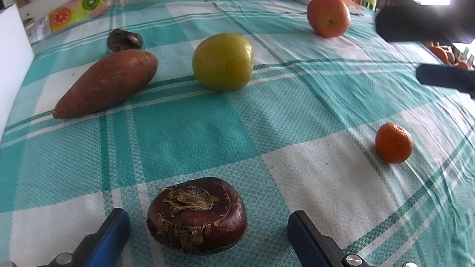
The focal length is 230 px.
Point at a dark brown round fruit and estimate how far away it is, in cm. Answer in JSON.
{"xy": [200, 216], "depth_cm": 9.1}
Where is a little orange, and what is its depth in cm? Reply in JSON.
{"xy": [394, 144], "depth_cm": 12.3}
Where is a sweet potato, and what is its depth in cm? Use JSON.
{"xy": [122, 73], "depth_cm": 15.0}
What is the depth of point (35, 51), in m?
0.266
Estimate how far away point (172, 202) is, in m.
0.097
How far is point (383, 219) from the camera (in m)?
0.108
